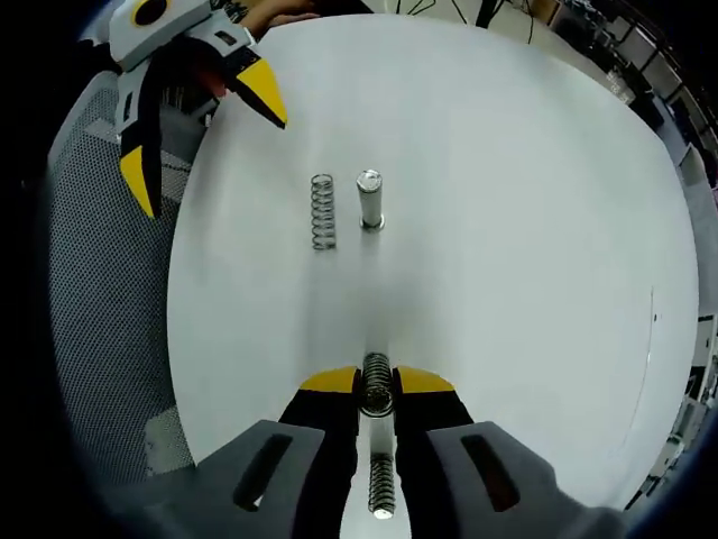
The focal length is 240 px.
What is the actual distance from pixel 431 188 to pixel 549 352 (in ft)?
0.52

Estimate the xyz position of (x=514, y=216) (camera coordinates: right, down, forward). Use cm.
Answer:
(11.2, -3.8, 15.5)

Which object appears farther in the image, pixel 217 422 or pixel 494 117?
pixel 494 117

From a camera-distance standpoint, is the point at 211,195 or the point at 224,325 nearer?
the point at 224,325

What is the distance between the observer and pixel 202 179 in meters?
0.17

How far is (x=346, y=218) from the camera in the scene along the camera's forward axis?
0.16 metres

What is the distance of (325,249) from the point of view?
0.15m

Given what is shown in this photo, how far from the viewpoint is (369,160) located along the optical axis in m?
0.17

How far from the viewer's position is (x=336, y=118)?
0.576ft

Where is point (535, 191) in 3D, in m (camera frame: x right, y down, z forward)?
(0.143, -0.063, 0.158)

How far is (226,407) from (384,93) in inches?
11.86

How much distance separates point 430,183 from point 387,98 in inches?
3.90

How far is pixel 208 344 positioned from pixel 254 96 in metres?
0.17

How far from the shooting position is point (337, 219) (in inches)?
6.24

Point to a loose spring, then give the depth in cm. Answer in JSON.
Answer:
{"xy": [323, 212], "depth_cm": 15.8}

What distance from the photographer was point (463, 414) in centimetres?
6.5

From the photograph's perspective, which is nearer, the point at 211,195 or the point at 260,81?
the point at 260,81

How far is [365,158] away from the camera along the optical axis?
0.546ft
